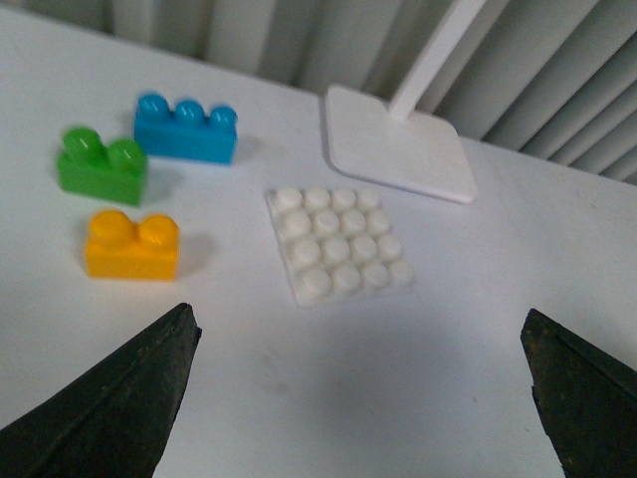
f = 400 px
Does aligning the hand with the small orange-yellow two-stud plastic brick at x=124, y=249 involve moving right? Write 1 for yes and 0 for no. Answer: 0
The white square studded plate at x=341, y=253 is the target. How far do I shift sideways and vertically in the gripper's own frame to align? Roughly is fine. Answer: right by 1 cm, then down by 13 cm
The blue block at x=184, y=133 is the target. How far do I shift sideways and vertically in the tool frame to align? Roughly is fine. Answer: left by 14 cm, then down by 3 cm
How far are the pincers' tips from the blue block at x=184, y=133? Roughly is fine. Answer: 33 cm
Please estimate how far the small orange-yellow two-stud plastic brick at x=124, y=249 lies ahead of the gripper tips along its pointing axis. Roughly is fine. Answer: 17 cm
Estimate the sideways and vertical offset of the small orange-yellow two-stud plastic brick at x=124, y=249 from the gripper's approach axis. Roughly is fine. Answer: left by 15 cm, then down by 8 cm
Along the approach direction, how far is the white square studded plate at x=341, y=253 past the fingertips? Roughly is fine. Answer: 25 cm
